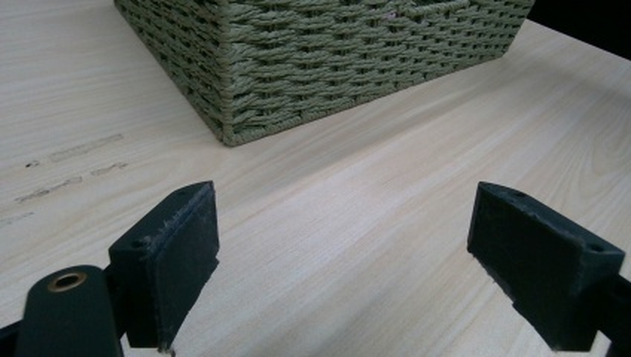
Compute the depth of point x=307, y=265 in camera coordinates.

166 millimetres

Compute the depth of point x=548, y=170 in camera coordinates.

252 millimetres

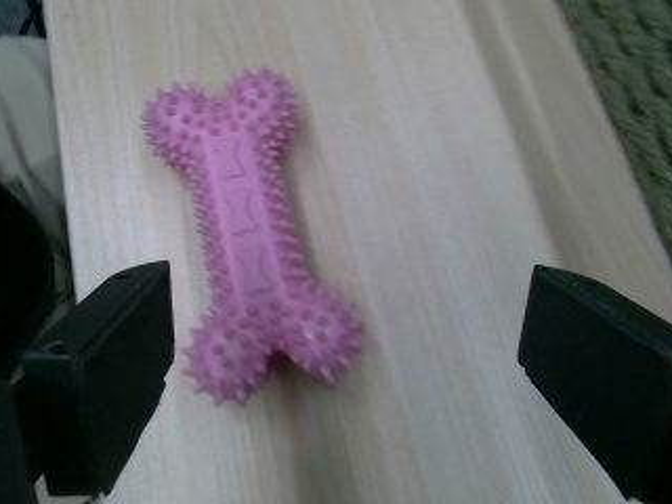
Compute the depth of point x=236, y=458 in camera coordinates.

154 millimetres

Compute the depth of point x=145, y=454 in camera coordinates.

152 millimetres

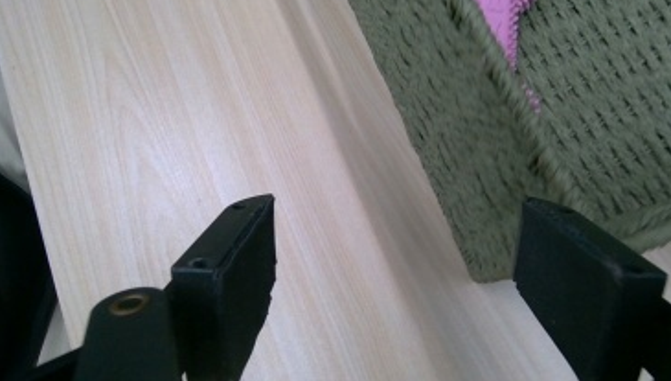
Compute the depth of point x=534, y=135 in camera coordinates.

121 millimetres

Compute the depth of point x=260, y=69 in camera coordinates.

263 millimetres

